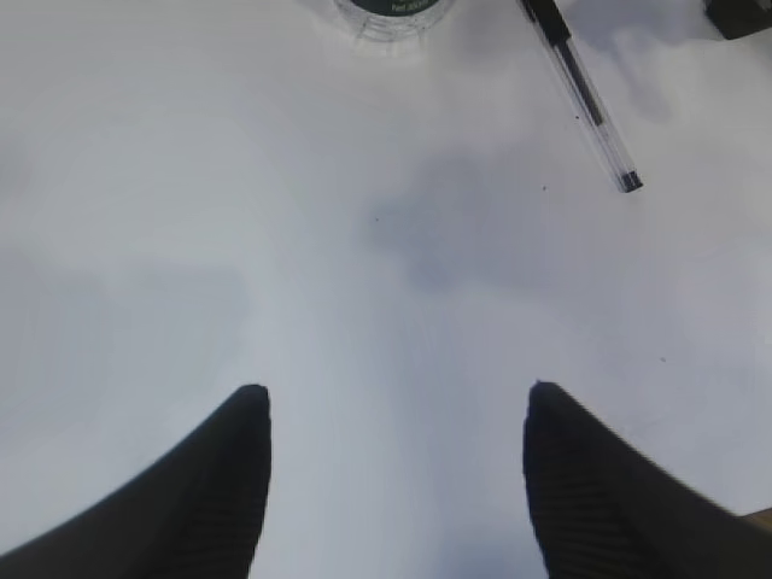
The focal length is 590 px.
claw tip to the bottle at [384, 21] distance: 8.3 inches
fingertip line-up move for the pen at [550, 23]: right by 3.1 inches, then up by 3.2 inches
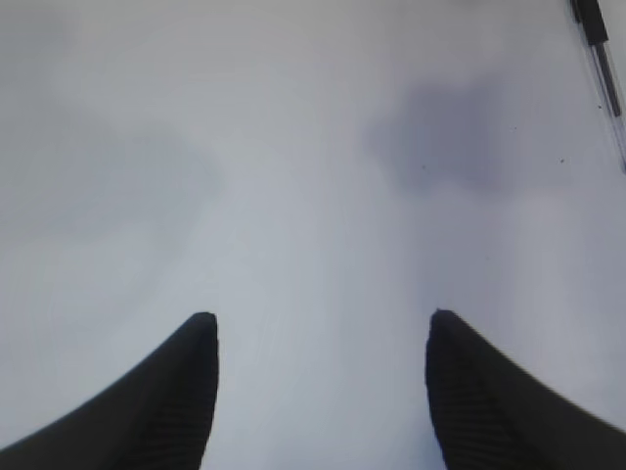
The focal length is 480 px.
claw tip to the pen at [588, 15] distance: 11.2 inches
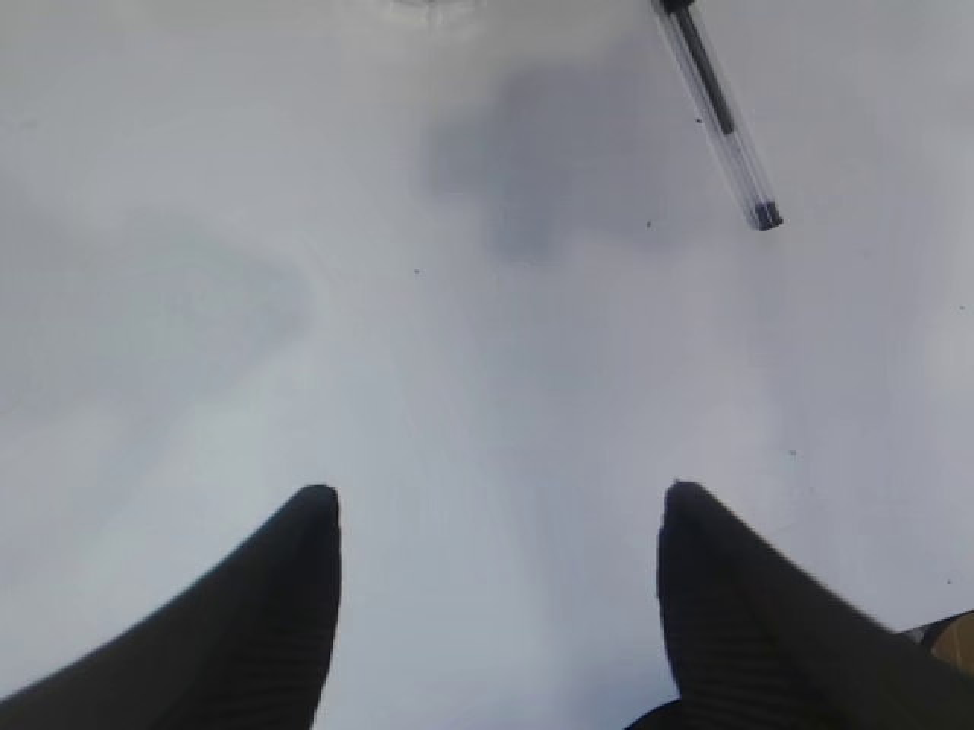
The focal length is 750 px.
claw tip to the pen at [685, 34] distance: 8.2 inches
